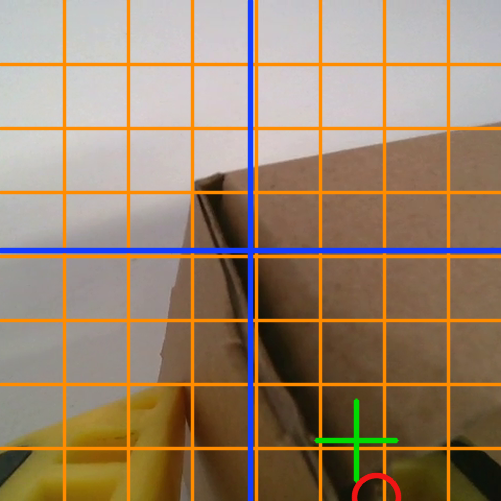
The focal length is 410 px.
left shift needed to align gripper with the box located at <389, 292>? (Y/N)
N
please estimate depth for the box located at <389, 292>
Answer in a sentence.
The scene depth at the box located at <389, 292> is 5.7 cm.
